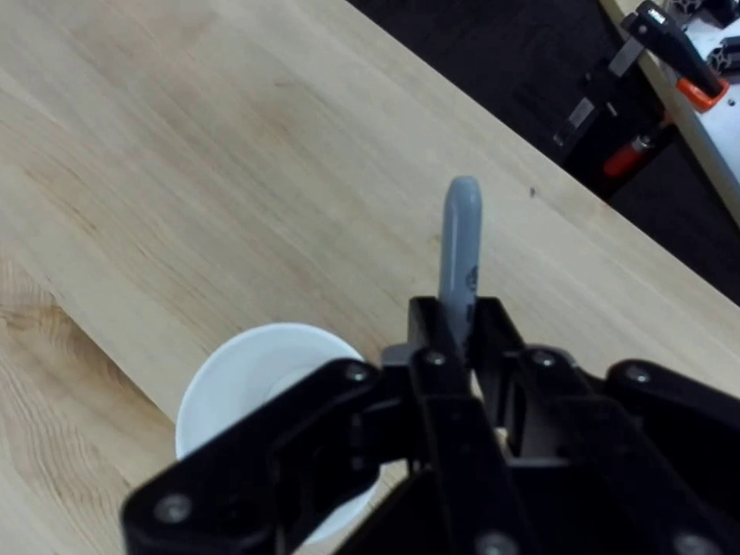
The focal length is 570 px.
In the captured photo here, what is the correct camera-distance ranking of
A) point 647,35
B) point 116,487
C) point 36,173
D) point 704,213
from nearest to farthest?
1. point 116,487
2. point 36,173
3. point 647,35
4. point 704,213

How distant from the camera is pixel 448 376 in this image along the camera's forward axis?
0.396 ft

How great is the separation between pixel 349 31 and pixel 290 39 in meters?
0.04

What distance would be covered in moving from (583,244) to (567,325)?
5.2 centimetres

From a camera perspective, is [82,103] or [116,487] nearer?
[116,487]

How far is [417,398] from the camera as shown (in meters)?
0.11

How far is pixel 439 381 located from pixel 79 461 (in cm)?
30.0

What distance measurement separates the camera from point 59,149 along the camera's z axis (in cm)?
37.7

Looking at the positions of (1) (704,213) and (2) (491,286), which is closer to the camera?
(2) (491,286)

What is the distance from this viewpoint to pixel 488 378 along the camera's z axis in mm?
150

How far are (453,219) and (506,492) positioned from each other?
3.58 inches

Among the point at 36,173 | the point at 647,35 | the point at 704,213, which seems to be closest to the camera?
the point at 36,173

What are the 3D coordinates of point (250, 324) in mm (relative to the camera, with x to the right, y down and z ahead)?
(-75, 29, 349)

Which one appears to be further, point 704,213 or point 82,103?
point 704,213

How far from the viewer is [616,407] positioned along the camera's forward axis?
104 millimetres

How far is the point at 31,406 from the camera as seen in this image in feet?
1.12

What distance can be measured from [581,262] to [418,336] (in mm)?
235

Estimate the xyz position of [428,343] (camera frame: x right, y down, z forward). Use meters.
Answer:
(0.014, 0.016, 0.139)

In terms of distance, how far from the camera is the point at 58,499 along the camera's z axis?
0.33 m

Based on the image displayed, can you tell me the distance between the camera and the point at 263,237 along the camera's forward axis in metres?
0.36

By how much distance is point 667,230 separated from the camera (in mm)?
1290

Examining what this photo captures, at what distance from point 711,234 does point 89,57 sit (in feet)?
4.30

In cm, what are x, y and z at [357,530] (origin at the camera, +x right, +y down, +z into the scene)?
(-0.2, 3.8, 8.4)
